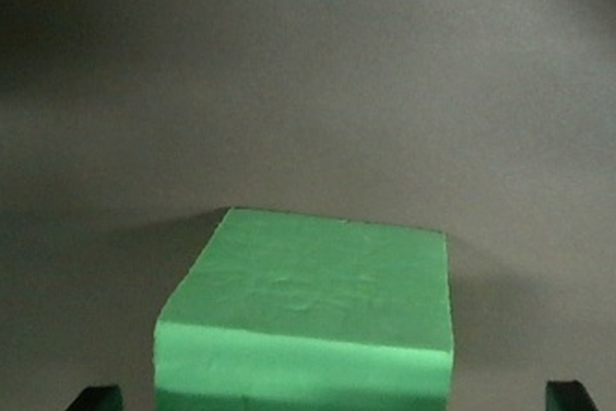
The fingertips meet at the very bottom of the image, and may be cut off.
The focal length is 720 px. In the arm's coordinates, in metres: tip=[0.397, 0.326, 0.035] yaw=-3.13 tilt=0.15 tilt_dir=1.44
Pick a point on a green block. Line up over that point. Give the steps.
Green block: pixel (302, 358)
Going straight down, the gripper lands at: (336, 391)
Error right in the picture ≈ -0.005 m
Error up in the picture ≈ 0.021 m
Picture right, in the arm's axes = (cos(yaw), sin(yaw)) = (cos(-3.13), sin(-3.13)) = (-1.000, -0.012)
Picture up, in the arm's axes = (-sin(yaw), cos(yaw)) = (0.012, -1.000)
Move = error right × picture right + error up × picture up = -0.005 × (-1.000, -0.012) + 0.021 × (0.012, -1.000) = (0.005, -0.021) m
Target = tip + move = (0.397, 0.326) + (0.005, -0.021) = (0.402, 0.305) m
Distance to move = √(0.005² + (-0.021)²) = 0.022 m
Lined up to begin with (within 0.02 m)? 0.022 ≥ 0.02, so no
